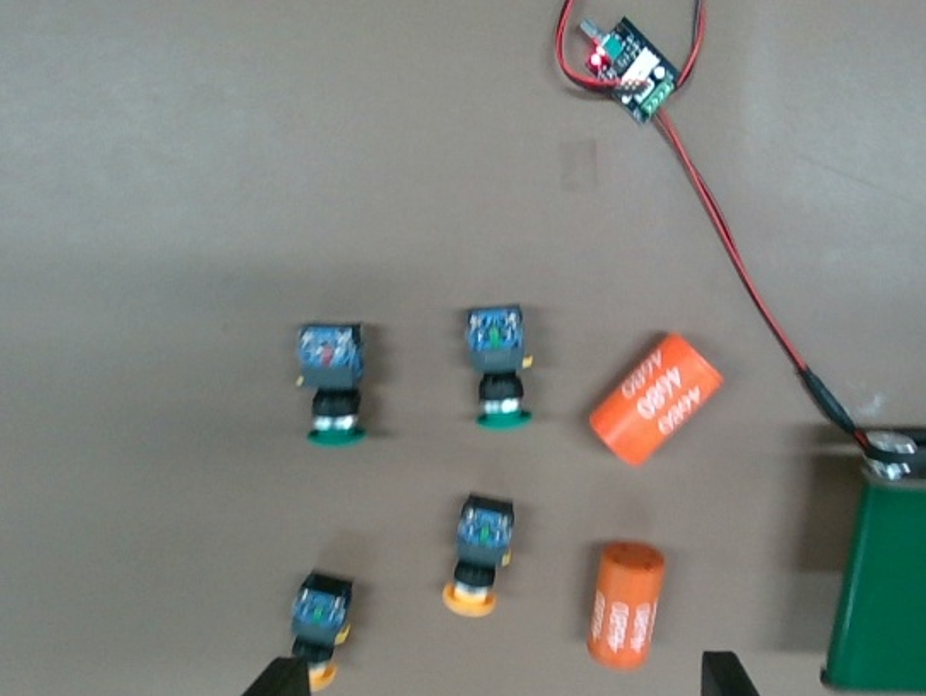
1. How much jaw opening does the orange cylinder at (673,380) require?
Approximately 4.5 cm
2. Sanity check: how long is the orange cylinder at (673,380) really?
Approximately 8.1 cm
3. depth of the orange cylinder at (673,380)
Approximately 41.0 cm
